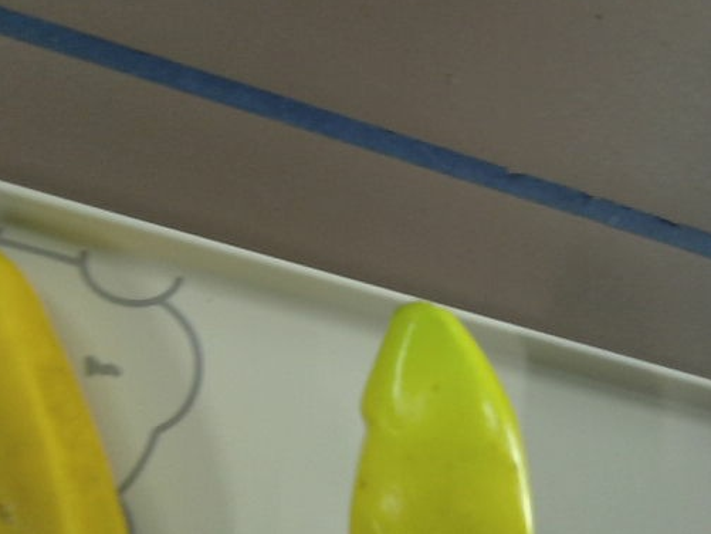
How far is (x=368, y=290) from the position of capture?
0.692ft

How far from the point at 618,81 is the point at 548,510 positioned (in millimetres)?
161

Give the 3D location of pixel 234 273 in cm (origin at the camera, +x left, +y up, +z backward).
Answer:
(3.8, -0.2, -21.0)

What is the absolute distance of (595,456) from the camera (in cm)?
21.5

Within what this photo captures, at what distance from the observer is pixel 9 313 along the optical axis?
0.172 m

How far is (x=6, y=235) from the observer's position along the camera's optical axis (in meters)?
0.205

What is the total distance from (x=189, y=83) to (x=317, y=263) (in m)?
0.076

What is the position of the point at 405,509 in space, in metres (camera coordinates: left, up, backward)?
(-0.009, -0.043, -0.118)

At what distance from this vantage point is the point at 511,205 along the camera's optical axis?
0.234m

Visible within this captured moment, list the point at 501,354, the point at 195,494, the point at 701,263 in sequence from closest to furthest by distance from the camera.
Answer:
the point at 195,494
the point at 501,354
the point at 701,263

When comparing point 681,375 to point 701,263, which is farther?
point 701,263

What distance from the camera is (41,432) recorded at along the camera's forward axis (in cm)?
16.4

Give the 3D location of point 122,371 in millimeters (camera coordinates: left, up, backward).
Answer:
(69, -31, -201)

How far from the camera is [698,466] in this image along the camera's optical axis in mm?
219

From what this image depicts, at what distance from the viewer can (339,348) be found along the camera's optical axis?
212 millimetres

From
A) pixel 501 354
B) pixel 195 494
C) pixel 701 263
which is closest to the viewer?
pixel 195 494

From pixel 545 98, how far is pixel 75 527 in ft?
0.673

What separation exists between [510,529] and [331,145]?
5.83 inches

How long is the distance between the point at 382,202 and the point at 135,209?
8.1 cm

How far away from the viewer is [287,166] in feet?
0.738

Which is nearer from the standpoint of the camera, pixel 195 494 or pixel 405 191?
pixel 195 494

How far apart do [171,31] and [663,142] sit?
0.186 metres

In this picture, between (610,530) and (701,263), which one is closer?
(610,530)
